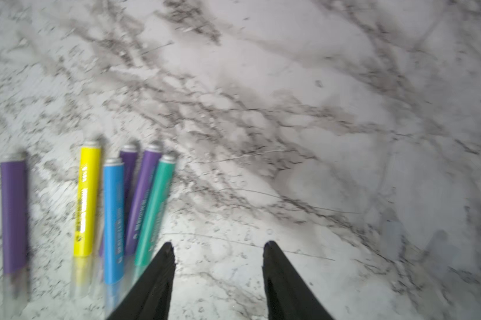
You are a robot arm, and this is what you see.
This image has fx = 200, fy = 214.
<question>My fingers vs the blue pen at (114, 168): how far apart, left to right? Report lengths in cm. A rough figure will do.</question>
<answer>Left: 9 cm.</answer>
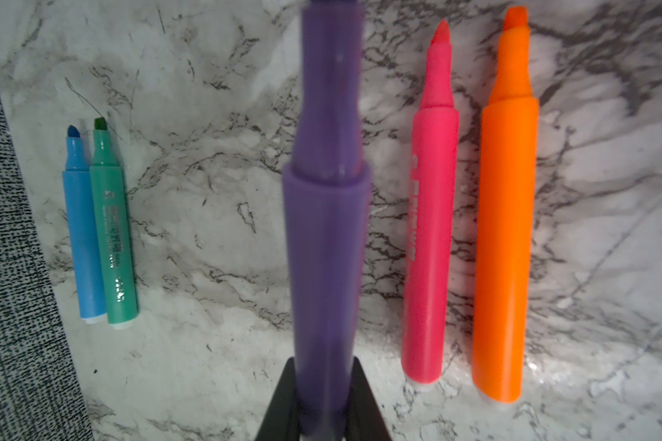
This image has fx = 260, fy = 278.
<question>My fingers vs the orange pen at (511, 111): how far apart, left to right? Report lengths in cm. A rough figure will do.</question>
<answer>Right: 6 cm.</answer>
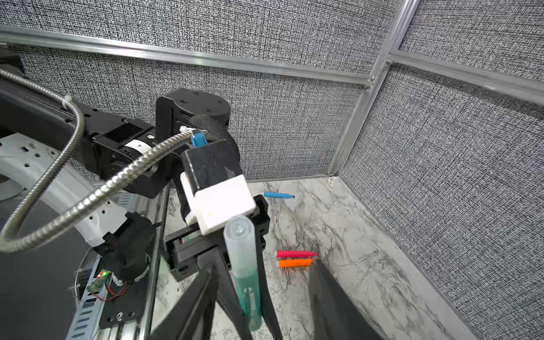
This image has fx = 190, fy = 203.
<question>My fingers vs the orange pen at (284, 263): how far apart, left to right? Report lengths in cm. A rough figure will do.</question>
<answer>Right: 5 cm.</answer>
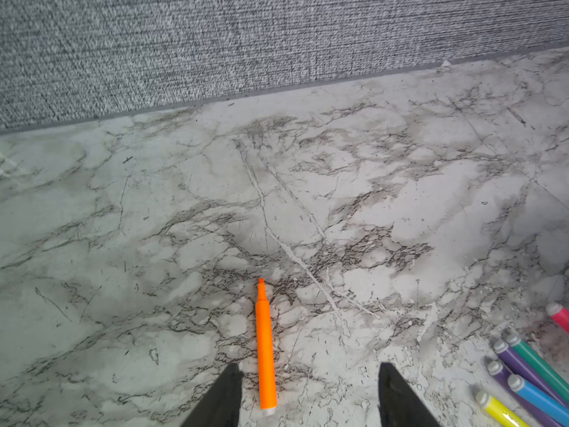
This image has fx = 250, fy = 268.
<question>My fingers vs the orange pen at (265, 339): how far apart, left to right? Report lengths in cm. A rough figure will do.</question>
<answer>Left: 4 cm.</answer>
